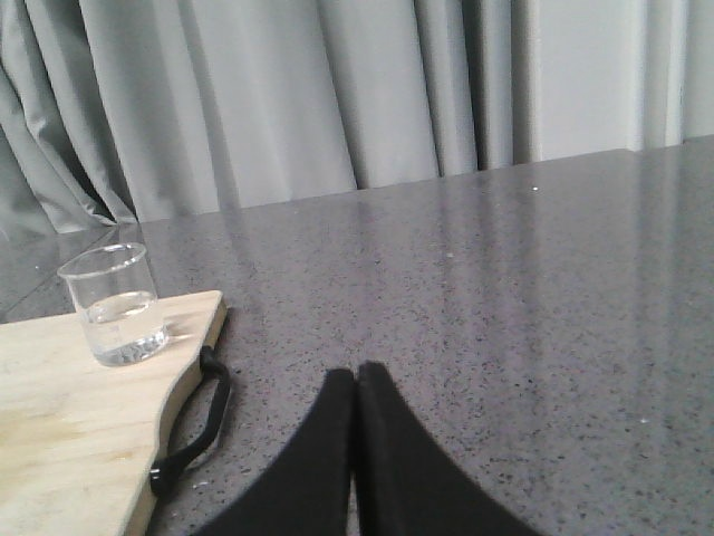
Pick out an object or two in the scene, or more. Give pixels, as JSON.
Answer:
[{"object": "beaker", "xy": [112, 304]}]

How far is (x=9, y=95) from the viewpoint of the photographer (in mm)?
646

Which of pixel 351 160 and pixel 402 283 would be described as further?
pixel 351 160

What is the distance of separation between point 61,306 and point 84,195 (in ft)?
0.877

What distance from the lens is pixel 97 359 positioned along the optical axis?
1.070 feet

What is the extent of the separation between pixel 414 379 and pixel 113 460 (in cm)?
15.0

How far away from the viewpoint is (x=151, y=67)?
67.6cm

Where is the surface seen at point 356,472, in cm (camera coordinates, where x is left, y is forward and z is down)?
(0.1, 9.8, 3.9)

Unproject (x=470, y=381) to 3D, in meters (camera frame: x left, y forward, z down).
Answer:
(-0.057, 0.289, 0.066)

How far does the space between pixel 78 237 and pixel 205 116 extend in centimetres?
22.1

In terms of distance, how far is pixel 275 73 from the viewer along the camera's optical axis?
66.5 cm

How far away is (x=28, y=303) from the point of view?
50.0 centimetres

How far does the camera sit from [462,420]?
0.855 feet

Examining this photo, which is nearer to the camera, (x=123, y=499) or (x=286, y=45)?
(x=123, y=499)

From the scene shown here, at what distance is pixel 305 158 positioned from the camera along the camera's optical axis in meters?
0.703

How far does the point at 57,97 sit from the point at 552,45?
1.951 ft

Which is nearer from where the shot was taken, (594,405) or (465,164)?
(594,405)

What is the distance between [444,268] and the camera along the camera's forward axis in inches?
17.19
